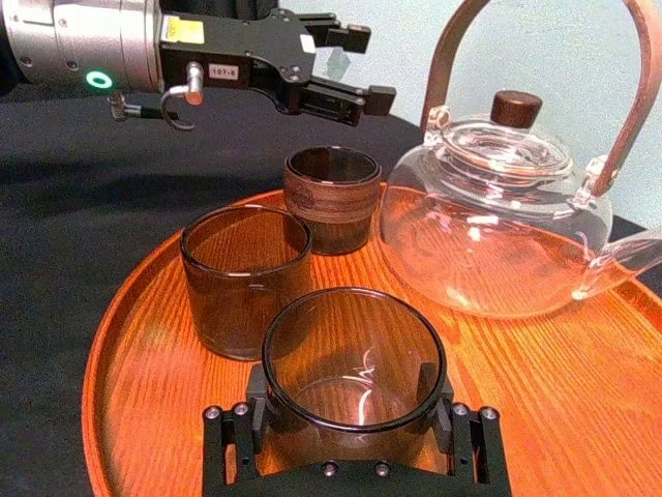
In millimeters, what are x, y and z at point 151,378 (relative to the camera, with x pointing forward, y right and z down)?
(200, -90, 61)

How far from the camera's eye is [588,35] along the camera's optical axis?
378mm

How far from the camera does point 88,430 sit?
0.527ft

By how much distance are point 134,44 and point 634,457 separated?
33.4 cm

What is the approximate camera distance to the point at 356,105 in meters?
0.25

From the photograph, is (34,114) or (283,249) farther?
(34,114)

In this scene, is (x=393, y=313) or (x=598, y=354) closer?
(x=393, y=313)

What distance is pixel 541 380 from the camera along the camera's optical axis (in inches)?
8.44

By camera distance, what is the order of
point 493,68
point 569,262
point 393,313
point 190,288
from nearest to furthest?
point 393,313
point 190,288
point 569,262
point 493,68

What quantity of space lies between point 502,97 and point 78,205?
339 millimetres

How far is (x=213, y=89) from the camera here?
687mm

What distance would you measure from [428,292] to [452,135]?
0.10 metres

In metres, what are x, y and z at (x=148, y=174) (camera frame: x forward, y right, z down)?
(0.403, -0.184, -0.080)

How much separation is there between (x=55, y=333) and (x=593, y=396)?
11.51 inches

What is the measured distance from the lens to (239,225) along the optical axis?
235 mm

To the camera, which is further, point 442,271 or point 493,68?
point 493,68

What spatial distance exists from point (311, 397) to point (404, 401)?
0.04 meters

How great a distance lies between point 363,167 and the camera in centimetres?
30.9

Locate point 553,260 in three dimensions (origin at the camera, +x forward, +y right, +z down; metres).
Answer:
(0.222, 0.121, 0.003)

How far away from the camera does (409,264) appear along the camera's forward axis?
25.5 centimetres

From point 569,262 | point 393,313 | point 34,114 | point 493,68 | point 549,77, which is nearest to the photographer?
point 393,313

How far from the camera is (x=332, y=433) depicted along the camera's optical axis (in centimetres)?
14.3

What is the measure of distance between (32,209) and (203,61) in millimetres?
207
